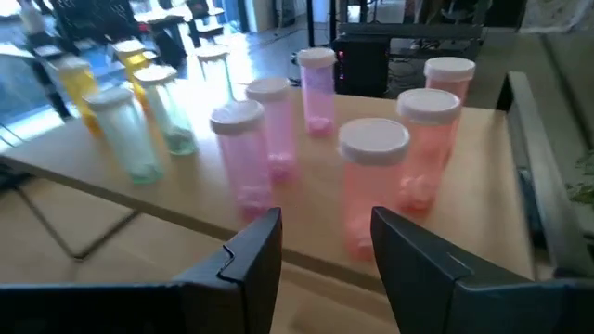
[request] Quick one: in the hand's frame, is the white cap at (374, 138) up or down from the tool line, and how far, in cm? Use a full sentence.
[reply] In the gripper frame, the vertical correction needed to align with the white cap at (374, 138) is 2.6 centimeters up.
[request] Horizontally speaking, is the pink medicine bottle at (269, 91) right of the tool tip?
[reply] no
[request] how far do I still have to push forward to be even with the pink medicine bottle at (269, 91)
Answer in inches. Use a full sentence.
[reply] Looking down the gripper's axis, the fingertips are behind the pink medicine bottle at (269, 91) by 2.8 inches.
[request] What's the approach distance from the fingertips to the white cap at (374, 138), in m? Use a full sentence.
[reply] Along the tool axis, the white cap at (374, 138) sits beyond the tool tip by 0.013 meters.
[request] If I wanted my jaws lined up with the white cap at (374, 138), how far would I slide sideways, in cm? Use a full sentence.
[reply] The TCP must translate sideways to align with the white cap at (374, 138), by 1.6 centimeters right.
